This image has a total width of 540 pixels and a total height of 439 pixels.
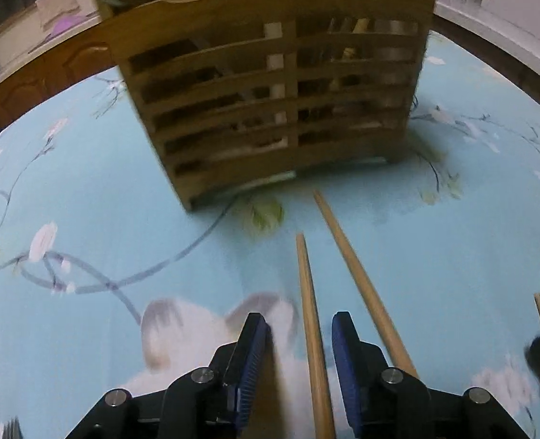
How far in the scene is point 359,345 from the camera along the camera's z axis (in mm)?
91

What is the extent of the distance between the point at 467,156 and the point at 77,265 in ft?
0.906

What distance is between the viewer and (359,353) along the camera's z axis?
0.285 ft

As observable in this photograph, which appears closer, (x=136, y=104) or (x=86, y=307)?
(x=136, y=104)

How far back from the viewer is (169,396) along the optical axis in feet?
0.225

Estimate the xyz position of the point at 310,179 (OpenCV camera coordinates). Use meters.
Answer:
(0.024, -0.024, 0.174)

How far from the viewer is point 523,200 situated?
152mm

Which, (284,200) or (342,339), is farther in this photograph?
(284,200)

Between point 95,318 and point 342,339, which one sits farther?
point 95,318

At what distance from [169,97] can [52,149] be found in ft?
0.757

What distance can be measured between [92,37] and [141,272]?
3.726ft

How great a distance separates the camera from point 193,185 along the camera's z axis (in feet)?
0.515

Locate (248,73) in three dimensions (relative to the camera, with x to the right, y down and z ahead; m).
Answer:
(-0.010, -0.063, 0.117)

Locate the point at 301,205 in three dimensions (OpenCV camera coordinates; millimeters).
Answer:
(17, -8, 162)

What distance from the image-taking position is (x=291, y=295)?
13.1 cm

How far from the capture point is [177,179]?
0.151m

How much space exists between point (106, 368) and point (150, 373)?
26 mm

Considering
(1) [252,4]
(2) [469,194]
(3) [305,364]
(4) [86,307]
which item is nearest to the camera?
(1) [252,4]

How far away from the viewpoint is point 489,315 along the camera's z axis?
0.111 meters

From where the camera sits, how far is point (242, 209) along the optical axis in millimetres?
164

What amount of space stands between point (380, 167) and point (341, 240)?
2.50 inches

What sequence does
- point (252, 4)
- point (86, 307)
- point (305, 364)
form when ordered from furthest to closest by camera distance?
point (86, 307)
point (305, 364)
point (252, 4)

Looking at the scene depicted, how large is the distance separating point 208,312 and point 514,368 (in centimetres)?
15.4
